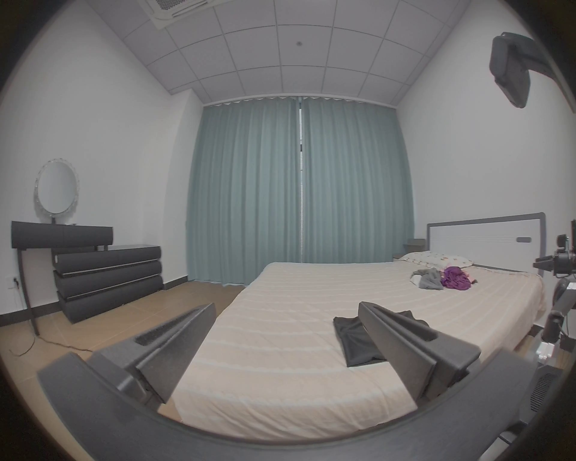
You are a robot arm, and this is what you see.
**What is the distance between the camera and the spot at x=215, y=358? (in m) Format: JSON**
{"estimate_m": 0.283}

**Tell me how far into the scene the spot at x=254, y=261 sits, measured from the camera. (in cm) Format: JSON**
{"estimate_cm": 196.4}

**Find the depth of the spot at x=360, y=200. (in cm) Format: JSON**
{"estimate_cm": 193.1}

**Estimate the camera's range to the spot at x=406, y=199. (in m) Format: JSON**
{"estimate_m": 1.901}

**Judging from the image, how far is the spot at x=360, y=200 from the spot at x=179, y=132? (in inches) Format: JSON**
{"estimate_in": 104.8}

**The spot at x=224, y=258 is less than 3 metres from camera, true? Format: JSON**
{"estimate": true}

